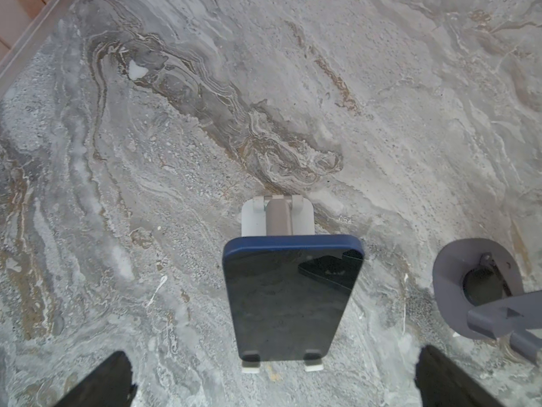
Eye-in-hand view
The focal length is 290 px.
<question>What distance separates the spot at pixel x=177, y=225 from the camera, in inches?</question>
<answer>10.7 inches</answer>
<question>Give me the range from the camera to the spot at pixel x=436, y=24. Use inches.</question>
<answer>12.4 inches</answer>
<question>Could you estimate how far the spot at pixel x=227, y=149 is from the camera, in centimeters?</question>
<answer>28.5 centimeters</answer>
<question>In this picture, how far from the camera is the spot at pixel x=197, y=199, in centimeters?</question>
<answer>27.6 centimeters</answer>
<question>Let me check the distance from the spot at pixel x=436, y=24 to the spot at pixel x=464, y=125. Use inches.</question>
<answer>4.4 inches</answer>
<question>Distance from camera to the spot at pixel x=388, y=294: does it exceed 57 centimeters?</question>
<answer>no</answer>
